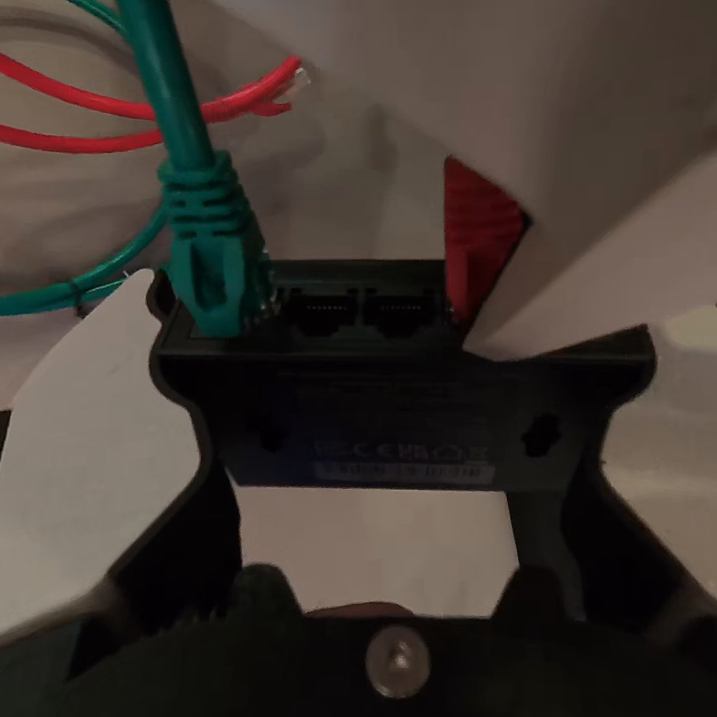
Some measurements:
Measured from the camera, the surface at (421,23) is 3.3 cm away.
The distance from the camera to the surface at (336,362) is 8.9 cm.
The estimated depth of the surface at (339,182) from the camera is 26.6 cm.
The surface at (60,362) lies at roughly 9.5 cm from the camera.
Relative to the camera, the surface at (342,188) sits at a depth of 26.8 cm.
